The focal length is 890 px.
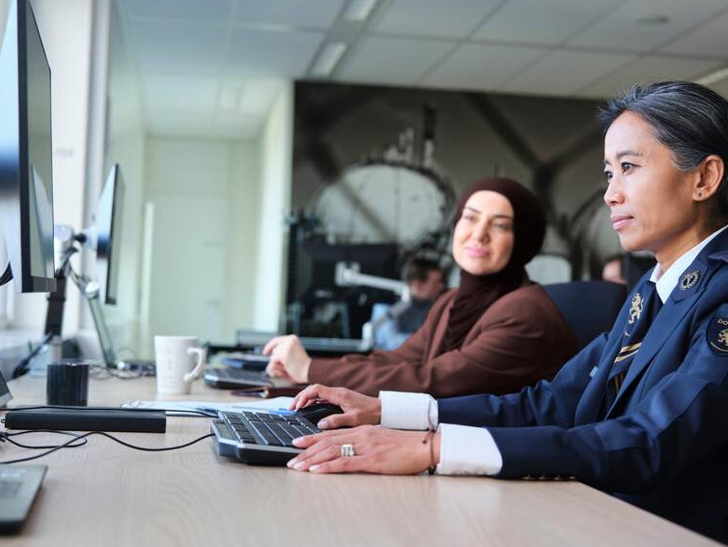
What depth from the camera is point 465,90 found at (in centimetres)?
687

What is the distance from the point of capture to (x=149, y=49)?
603 centimetres

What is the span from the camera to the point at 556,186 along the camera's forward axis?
22.9 ft

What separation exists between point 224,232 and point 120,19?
4.81 metres

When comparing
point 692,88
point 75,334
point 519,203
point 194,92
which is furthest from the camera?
point 194,92

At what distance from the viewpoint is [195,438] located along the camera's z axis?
1212 mm

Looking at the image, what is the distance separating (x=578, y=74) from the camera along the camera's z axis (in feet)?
20.7

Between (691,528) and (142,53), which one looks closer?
(691,528)

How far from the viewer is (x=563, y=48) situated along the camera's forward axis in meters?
5.67

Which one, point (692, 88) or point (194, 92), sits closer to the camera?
point (692, 88)

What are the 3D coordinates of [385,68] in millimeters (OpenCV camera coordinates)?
(154, -1452, 6263)

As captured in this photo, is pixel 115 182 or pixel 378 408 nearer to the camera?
pixel 378 408

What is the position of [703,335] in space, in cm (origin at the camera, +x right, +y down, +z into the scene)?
(42, 8, 110)

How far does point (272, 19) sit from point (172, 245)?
508 cm

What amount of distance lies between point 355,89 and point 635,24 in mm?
2326

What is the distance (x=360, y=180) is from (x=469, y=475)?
19.3 ft

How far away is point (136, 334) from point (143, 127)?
2.17 metres

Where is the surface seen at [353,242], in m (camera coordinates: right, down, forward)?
(-0.08, -0.24, 6.80)

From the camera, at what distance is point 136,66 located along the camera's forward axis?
6497mm

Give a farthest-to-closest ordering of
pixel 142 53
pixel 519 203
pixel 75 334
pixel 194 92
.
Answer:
pixel 194 92, pixel 142 53, pixel 75 334, pixel 519 203

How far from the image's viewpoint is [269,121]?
324 inches

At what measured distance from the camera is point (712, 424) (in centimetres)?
103

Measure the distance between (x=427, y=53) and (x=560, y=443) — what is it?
5122mm
